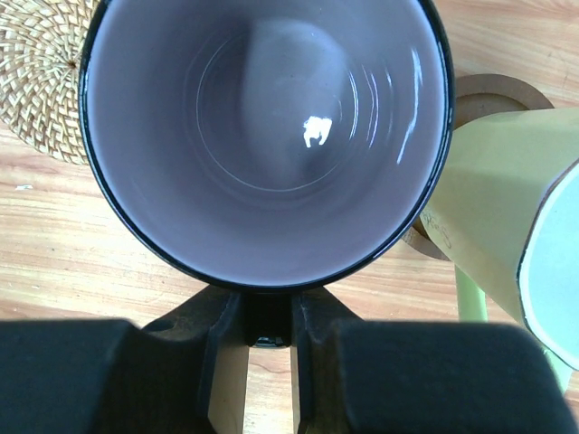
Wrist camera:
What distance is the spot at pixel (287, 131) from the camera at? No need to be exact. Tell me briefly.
From where the picture was taken, the spot at pixel (287, 131) is about 13 centimeters away.
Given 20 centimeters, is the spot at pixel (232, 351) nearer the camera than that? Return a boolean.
true
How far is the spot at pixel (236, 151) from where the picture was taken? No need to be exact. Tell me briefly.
The range from the camera to the spot at pixel (236, 151) is 12 centimeters.
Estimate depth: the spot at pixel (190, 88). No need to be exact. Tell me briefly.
The distance from the camera to the spot at pixel (190, 88) is 11 centimeters.
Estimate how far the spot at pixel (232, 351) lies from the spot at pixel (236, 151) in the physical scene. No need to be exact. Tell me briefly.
Straight-line distance, the spot at pixel (236, 151) to the spot at pixel (232, 351): 7 centimeters.
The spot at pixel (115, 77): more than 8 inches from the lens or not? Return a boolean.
false
